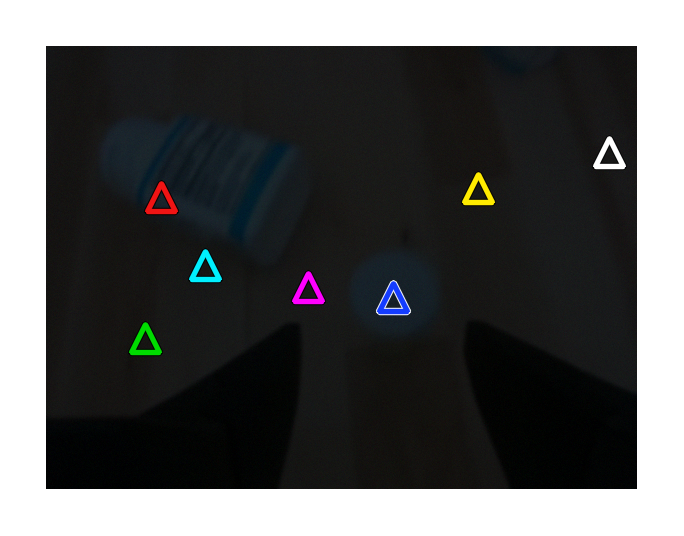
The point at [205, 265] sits 19.3 centimeters from the camera.
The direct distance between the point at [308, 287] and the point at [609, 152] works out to 15.9 centimeters.
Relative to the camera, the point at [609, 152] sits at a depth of 19.0 centimeters.
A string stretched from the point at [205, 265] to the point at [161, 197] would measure 4.1 centimeters.
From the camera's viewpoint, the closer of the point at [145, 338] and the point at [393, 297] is the point at [393, 297].
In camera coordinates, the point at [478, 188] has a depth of 19.1 centimeters.
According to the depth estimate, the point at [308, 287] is 18.3 centimeters from the camera.
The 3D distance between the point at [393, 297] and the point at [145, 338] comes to 12.9 centimeters.
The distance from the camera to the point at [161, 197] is 16.4 centimeters.
